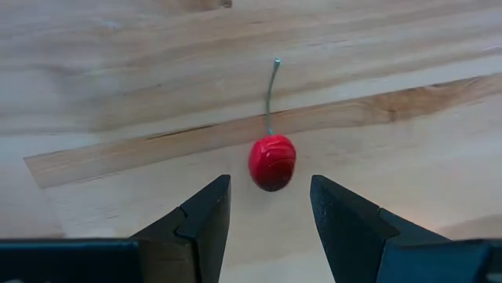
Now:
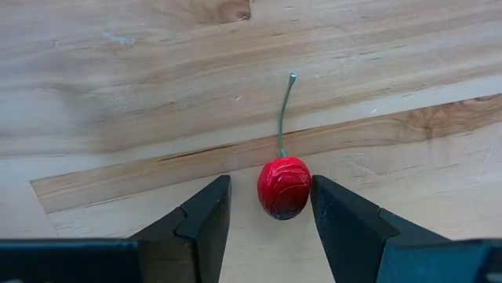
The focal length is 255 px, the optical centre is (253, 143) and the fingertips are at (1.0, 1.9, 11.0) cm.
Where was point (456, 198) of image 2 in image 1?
[416, 174]
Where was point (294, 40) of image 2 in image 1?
[273, 28]
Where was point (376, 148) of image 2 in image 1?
[347, 128]
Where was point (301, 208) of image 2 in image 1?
[288, 180]
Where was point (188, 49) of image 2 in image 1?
[174, 35]
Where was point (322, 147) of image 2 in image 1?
[300, 127]
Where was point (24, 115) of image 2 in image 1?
[19, 96]
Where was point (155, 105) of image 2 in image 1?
[144, 87]
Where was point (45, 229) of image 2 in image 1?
[41, 204]
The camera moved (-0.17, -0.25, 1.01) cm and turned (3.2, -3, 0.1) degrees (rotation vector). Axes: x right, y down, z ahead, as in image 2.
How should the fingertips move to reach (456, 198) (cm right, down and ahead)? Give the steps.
Same point in image 1: (416, 174)
Lens distortion: small
Without the rotation = (416, 174) rotated by (-3.2, 3, -0.1) degrees = (437, 190)
Parallax in x = 437 - 456 = -19 px
Pixels from centre = 437 - 253 = 184 px
Depth = (focal length * move right - pixels from centre * move ahead) / parallax = (255 * (-0.17) - 184 * 1.01) / (-19) = (-43.35 - 185.84) / (-19) = -229.19 / (-19) = 12.1 cm
Right of the camera: about 9.8 cm
Down from the camera: about 2.6 cm
Offset = (right, down, depth) - fingertips = (9.8, 2.6, 12.1) - (1.0, 1.9, 11.0) = (8.8, 0.7, 1.1) cm
Between the fingers? no
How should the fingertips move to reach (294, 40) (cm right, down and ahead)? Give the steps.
Same point in image 1: (273, 28)
Lens distortion: small
Without the rotation = (273, 28) rotated by (-3.2, 3, -0.1) degrees = (286, 44)
Parallax in x = 286 - 294 = -8 px, too small to triangulate
Depth: about 9.3 cm
Right of the camera = (x - centre x) * depth / focal length = (294 - 253) * 9.3 / 255 = 1.5 cm
Down from the camera = (y - centre y) * depth / focal length = (40 - 143) * 9.3 / 255 = -3.8 cm
Offset = (right, down, depth) - fingertips = (1.5, -3.8, 9.3) - (1.0, 1.9, 11.0) = (0.5, -5.7, -1.7) cm
Between the fingers? no
